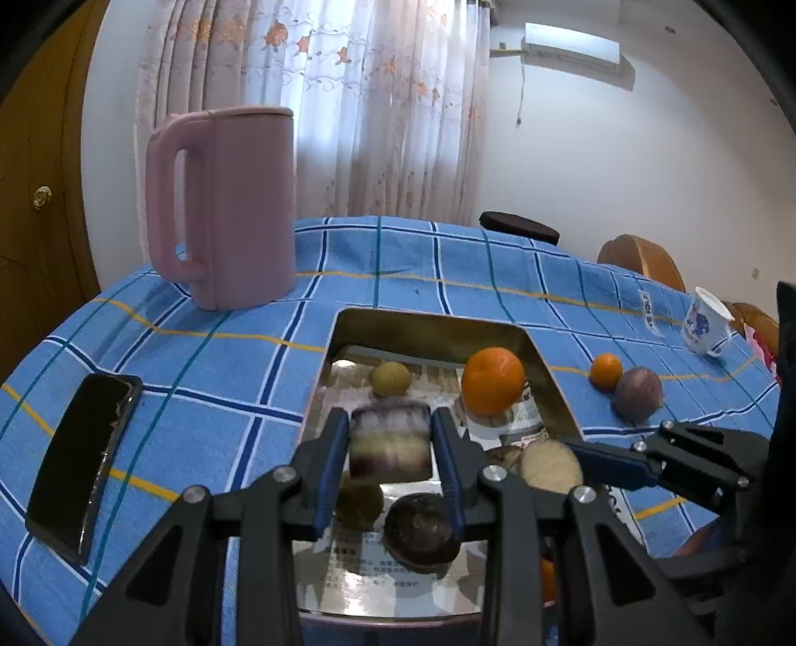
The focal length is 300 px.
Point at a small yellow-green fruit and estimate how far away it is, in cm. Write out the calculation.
Location: (392, 379)
Opposite edges: (370, 379), (412, 379)
Apparent size = 412 − 370 = 42 px
Physical size ≈ 3.0 cm
Distance from the camera = focal length × physical size ÷ apparent size = 300 × 3.0 ÷ 42 = 21.4 cm
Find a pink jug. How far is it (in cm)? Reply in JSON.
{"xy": [224, 209], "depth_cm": 24.2}
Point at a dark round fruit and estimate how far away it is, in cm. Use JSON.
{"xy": [422, 529], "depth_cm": 11.2}
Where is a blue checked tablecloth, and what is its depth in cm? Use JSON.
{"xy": [199, 363], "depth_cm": 21.6}
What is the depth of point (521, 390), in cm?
19.0
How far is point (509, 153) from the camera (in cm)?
204.7
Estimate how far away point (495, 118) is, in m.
1.927
